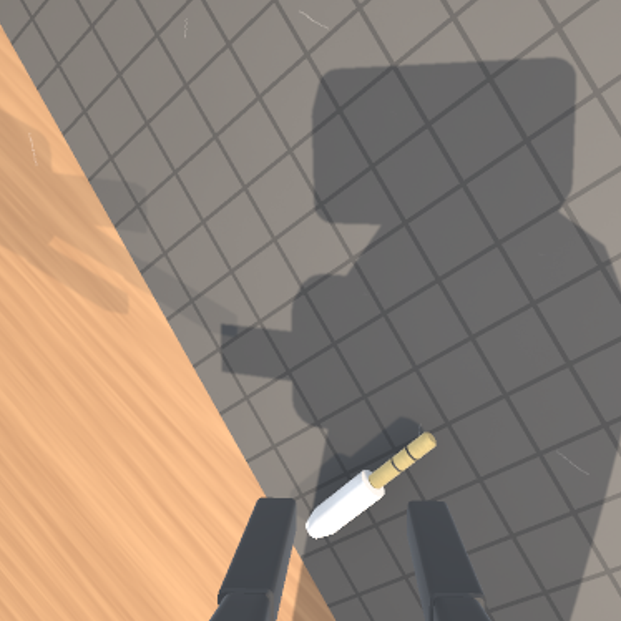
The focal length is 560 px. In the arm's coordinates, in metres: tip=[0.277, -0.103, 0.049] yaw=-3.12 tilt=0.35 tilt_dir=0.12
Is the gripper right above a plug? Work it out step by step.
Plug: at (364, 490)
Going straight down, the gripper lands at: (424, 426)
Offset right in the picture: about -0.020 m
Offset up in the picture: about -0.024 m
Picture right, in the arm's axes = (cos(yaw), sin(yaw)) = (cos(-3.12), sin(-3.12)) = (-1.000, -0.022)
Picture up, in the arm's axes = (-sin(yaw), cos(yaw)) = (0.022, -1.000)
Move = offset right * picture right + offset up * picture up = -0.020 * (-1.000, -0.022) + (-0.024) * (0.022, -1.000) = (0.019, 0.024) m
New position = tip + move = (0.277, -0.103) + (0.019, 0.024) = (0.296, -0.079) m
Length of the move = sqrt(0.019^2 + 0.024^2) = 0.031 m
Lined up (within 0.02 m)? 0.031 >= 0.02, so no
